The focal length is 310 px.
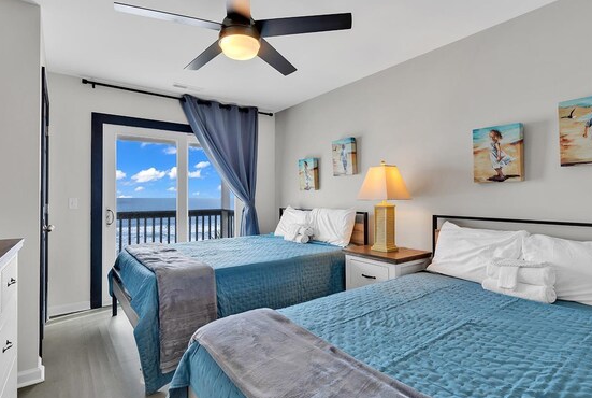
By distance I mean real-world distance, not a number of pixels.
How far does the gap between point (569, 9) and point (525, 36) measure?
0.83 feet

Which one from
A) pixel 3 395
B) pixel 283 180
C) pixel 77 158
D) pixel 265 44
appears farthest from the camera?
pixel 283 180

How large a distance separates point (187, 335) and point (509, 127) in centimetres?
270

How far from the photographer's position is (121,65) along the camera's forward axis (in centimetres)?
301

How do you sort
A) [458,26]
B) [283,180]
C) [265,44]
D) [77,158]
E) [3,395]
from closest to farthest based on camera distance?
[3,395] → [265,44] → [458,26] → [77,158] → [283,180]

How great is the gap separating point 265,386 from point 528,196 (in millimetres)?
2249

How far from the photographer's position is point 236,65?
307 cm

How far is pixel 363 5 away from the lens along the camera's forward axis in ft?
6.95

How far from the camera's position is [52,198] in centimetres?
323

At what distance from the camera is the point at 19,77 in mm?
2018

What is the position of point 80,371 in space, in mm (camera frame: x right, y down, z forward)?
(-1558, 1239, 2253)

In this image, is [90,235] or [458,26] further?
[90,235]

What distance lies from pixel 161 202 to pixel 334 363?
3.59 metres

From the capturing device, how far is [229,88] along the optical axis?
3765mm

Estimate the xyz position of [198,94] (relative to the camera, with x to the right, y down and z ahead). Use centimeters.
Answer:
(-127, -136, 398)

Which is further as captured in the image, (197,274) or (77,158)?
(77,158)

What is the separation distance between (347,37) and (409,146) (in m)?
1.17

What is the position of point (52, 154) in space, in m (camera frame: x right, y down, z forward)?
(-2.60, -0.48, 3.24)

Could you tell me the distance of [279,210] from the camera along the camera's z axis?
191 inches

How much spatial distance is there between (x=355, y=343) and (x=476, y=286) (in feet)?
3.98

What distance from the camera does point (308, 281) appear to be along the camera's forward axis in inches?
109

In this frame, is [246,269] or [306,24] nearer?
[306,24]

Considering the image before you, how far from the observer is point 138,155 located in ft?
12.8
